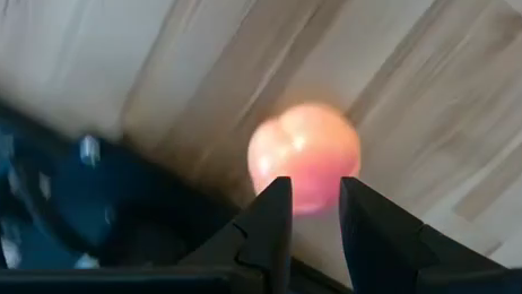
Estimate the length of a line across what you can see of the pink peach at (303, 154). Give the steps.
Actual size ≈ 4.9 cm
Opposite edges: (290, 108), (319, 210)
Size in the image = √((319 − 290)² + (210 − 108)²) = 106 px
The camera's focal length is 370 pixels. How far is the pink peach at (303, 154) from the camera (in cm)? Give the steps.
Distance from the camera = focal length × actual size / size in the image = 370 × 4.9 / 106 = 17.1 cm
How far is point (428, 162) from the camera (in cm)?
20.0
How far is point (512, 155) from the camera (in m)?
0.198
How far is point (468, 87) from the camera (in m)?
0.183
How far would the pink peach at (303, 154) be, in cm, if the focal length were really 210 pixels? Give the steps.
Distance from the camera = focal length × actual size / size in the image = 210 × 4.9 / 106 = 9.7 cm
